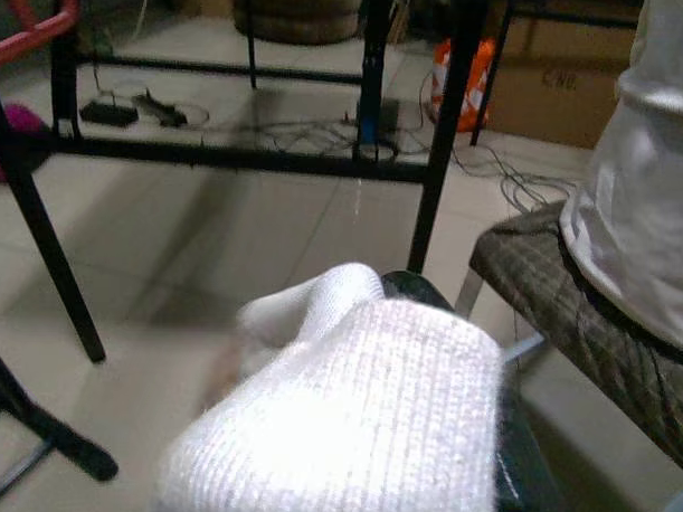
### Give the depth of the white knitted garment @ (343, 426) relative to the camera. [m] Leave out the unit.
0.053

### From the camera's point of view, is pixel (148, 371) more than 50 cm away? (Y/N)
Y.

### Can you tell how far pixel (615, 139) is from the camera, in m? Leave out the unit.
0.513

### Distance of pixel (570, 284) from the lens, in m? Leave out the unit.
0.520

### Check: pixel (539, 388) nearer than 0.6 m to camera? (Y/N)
N.

